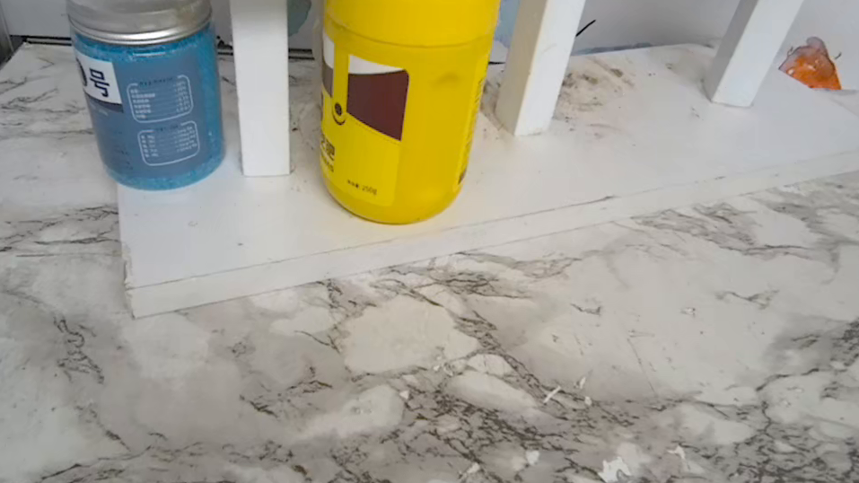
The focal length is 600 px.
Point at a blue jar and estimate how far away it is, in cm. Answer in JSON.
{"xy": [135, 5], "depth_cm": 25.0}
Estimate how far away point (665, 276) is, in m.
0.294
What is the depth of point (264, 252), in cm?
26.9
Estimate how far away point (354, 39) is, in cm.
23.3
